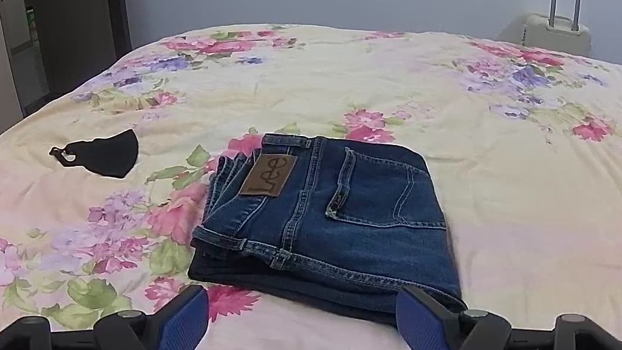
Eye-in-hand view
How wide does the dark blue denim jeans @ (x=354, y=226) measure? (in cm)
Roughly 27.2 cm.
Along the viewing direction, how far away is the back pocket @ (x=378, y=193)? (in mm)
Roughly 509 mm.
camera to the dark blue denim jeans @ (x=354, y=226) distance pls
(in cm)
Roughly 45.1 cm.
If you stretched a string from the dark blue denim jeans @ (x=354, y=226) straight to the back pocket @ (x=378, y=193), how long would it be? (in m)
Roughly 0.075 m.
